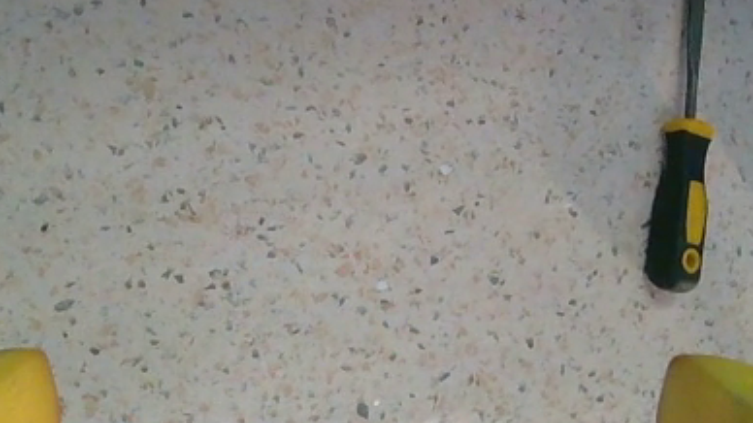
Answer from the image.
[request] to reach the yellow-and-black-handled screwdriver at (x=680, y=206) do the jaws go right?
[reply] yes
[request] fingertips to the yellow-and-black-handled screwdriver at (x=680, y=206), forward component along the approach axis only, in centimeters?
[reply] around 15.3 cm
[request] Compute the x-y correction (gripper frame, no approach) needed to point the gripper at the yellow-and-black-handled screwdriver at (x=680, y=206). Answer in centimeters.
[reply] right 11.2 cm, then down 7.3 cm
